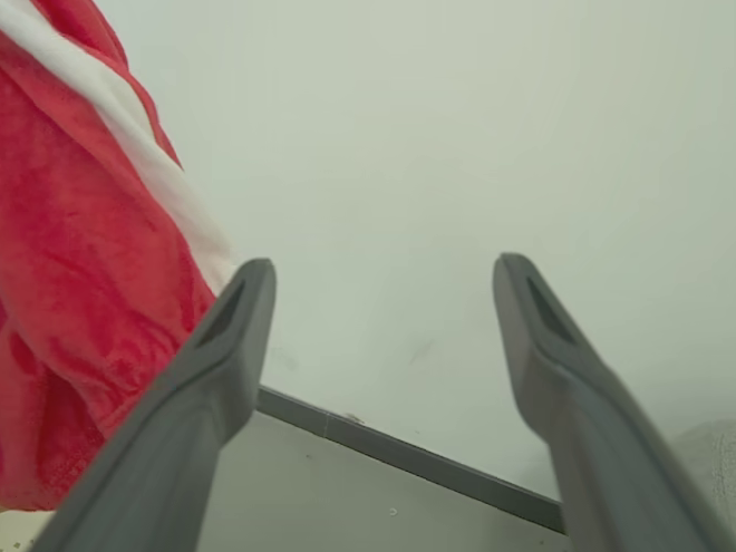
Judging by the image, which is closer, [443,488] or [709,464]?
[709,464]

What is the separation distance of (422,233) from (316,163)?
125 mm

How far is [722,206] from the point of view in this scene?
0.422m

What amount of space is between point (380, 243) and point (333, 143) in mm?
109

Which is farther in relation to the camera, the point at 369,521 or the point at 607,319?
the point at 369,521

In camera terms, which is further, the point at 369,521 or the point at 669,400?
the point at 369,521

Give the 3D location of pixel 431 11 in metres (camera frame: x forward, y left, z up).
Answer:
(0.437, -0.051, 0.212)

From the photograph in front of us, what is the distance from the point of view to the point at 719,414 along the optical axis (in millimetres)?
503

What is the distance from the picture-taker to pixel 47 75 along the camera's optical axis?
15.6 centimetres

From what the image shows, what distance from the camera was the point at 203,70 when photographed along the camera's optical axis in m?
0.544

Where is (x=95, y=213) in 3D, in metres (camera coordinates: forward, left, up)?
(0.164, 0.082, 0.019)

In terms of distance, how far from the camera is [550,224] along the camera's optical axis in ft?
1.579

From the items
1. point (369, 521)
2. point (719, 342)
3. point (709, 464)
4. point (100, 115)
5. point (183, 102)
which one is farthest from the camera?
point (369, 521)

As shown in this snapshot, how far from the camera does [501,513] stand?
67.4 cm

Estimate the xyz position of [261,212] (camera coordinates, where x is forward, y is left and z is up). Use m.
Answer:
(0.598, 0.115, 0.069)

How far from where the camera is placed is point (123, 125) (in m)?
0.161

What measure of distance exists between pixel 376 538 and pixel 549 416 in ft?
2.026

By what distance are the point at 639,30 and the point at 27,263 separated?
409mm

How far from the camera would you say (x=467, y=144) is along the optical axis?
47.7 cm

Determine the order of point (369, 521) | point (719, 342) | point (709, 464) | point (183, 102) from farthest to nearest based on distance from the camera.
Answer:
point (369, 521) > point (183, 102) > point (719, 342) > point (709, 464)

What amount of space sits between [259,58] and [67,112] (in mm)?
392

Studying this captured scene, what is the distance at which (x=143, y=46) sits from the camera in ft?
1.829

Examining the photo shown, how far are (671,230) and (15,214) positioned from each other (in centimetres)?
44.9
